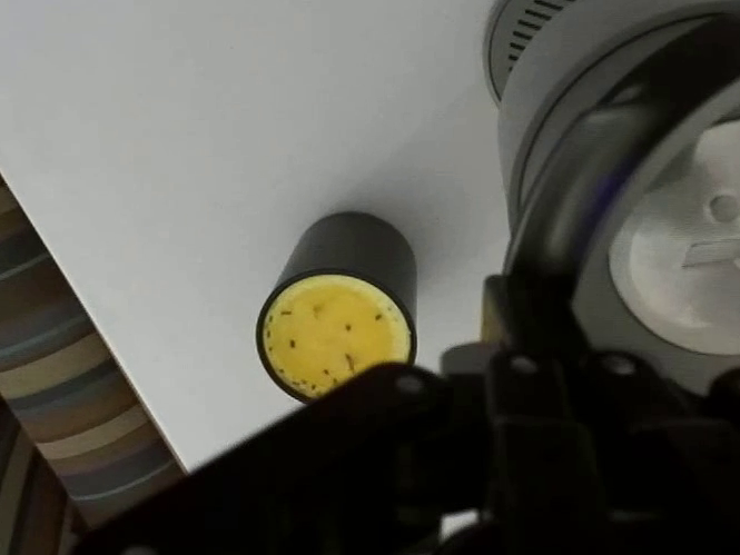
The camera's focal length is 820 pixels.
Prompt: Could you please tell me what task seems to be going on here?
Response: A gripper seems to be working near some objects on a white surface, though the exact task is unclear.

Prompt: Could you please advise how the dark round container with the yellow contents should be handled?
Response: Gently, keeping it upright

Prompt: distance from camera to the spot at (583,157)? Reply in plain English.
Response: 16.6cm from the camera.

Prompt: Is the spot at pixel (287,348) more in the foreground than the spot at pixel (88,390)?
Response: Yes

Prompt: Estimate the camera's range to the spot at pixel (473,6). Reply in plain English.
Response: Maybe 47.1cm.

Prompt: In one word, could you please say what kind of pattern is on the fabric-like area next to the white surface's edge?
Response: Stripes

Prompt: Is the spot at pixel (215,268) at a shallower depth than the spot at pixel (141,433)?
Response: Yes

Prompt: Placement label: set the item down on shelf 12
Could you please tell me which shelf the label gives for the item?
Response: Shelf 12

